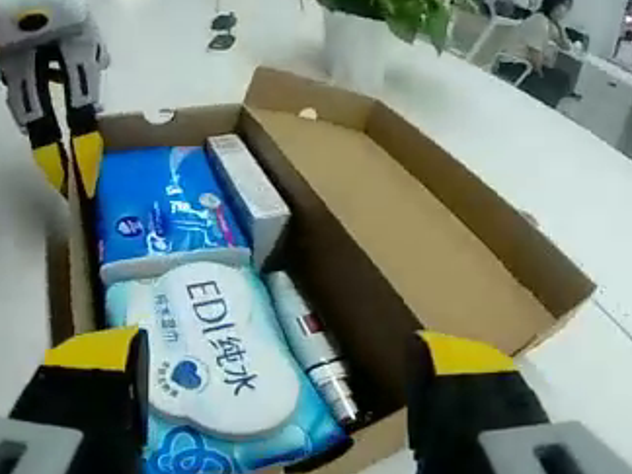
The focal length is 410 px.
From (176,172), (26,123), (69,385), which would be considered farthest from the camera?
(176,172)

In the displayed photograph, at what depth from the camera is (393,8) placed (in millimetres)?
601

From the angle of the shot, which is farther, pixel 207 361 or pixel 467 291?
pixel 467 291

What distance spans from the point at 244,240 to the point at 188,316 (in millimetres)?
82

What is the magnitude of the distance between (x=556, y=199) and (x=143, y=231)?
1.806 feet

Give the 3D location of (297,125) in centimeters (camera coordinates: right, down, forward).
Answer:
(-1.6, -10.1, 36.4)

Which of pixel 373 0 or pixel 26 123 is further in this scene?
pixel 373 0

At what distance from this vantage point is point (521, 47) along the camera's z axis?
2451 mm

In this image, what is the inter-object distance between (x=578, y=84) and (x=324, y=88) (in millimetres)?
3195

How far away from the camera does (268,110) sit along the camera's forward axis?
1.212 feet

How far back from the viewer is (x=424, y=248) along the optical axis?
0.894ft

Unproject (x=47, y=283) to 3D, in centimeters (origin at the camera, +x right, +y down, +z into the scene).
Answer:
(-20.0, 4.5, 26.6)

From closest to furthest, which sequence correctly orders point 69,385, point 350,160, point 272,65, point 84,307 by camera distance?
point 69,385 → point 84,307 → point 350,160 → point 272,65

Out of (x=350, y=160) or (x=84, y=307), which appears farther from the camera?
(x=350, y=160)

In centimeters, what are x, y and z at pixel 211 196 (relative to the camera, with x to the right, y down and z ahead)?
(-7.6, -2.9, 29.5)

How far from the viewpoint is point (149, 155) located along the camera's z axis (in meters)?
0.32

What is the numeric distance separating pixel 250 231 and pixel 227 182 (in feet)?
0.17

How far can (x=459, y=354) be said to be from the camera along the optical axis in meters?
0.10

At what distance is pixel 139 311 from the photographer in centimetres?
20.3

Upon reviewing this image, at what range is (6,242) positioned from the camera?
0.919ft

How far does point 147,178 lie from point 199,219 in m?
0.06

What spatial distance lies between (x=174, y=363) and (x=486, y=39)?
177.4 cm

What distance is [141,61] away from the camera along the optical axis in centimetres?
64.8
